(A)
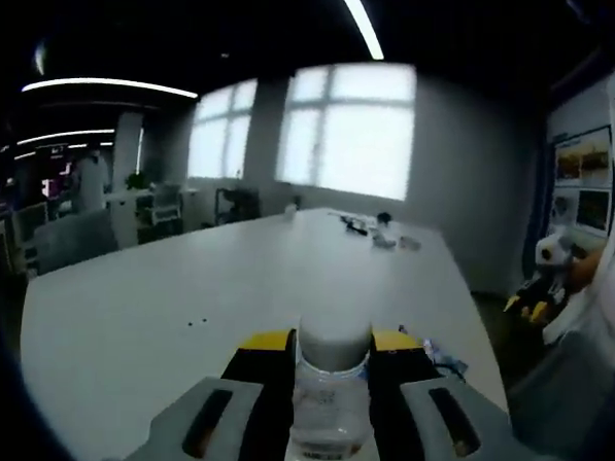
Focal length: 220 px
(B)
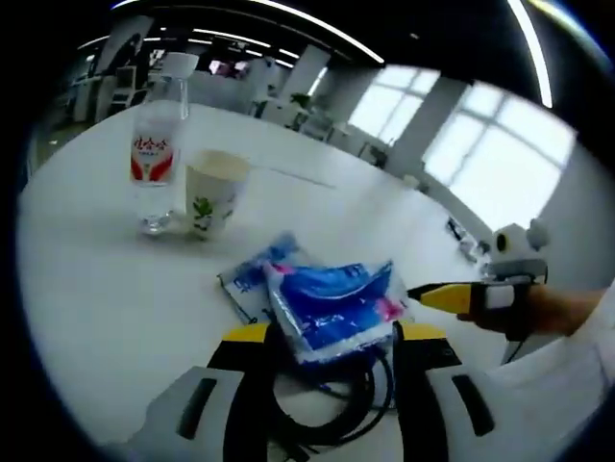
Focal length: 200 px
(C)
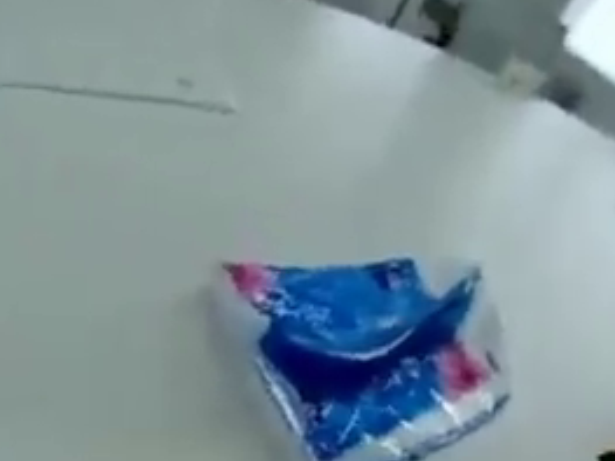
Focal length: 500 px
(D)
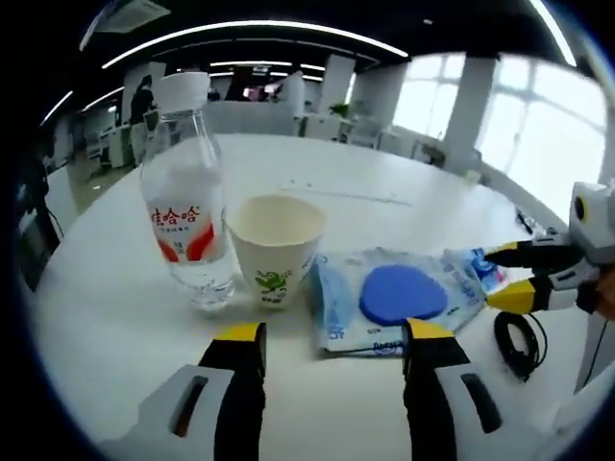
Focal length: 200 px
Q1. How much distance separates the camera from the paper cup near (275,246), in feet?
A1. 0.4 ft

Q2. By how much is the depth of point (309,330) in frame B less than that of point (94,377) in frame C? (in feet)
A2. 0.1 ft

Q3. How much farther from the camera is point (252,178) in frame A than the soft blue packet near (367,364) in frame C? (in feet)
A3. 10.1 ft

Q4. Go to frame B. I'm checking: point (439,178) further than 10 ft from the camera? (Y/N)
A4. N

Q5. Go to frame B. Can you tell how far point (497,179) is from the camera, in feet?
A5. 5.4 ft

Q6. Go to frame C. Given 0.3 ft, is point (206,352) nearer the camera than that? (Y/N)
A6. N

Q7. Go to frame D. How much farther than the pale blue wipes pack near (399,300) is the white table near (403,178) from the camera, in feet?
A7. 1.4 ft

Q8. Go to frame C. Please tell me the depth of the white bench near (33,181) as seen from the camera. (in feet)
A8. 0.8 ft

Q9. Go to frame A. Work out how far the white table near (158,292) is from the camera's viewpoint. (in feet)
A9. 1.5 ft

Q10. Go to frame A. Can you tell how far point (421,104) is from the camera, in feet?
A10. 6.3 ft

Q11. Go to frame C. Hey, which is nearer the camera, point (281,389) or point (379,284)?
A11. point (281,389)

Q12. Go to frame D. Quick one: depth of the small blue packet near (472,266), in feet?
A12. 0.8 ft

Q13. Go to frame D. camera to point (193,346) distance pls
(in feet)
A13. 0.4 ft

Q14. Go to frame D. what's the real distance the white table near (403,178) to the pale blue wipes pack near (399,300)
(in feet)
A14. 1.8 ft

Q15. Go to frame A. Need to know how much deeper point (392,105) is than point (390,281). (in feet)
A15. 4.7 ft

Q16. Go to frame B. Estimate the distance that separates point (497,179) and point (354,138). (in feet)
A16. 7.9 ft

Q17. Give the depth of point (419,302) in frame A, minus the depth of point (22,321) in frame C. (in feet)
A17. 1.2 ft

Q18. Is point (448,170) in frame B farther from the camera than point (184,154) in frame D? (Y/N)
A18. Y

